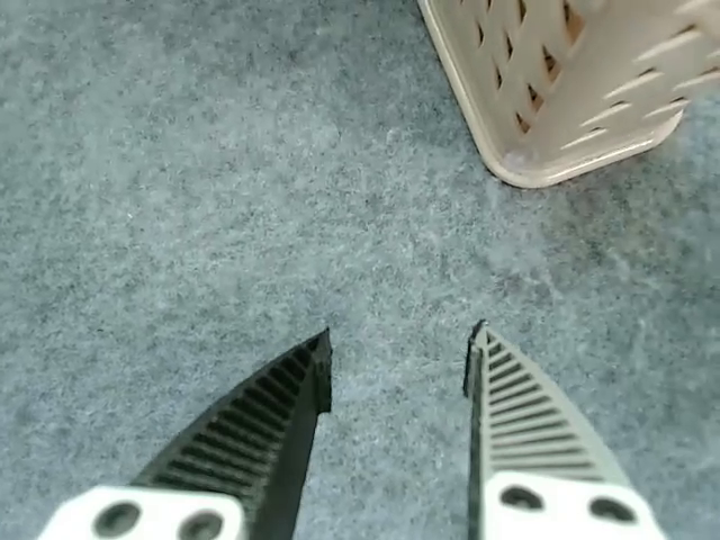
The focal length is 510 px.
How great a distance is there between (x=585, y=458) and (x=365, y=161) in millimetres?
129

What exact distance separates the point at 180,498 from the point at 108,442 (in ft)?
0.386

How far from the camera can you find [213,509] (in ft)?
0.240

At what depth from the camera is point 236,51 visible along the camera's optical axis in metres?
0.195

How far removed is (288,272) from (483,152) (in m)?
0.079

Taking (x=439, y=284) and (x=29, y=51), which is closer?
(x=439, y=284)

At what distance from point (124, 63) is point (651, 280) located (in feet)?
0.679

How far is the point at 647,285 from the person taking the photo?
16.7 cm

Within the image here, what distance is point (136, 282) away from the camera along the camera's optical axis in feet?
0.597

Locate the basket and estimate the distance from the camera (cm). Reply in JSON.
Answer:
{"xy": [563, 101], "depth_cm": 12.5}

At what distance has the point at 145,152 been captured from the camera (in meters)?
0.191

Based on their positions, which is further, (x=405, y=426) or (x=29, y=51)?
(x=29, y=51)

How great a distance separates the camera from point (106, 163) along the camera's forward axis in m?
0.191

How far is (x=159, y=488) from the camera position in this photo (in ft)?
0.258

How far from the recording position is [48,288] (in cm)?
18.5

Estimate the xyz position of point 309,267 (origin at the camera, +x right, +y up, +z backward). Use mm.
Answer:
(-17, 1, -178)

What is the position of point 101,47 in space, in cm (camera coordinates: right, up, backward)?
(-10.1, 8.7, -20.0)
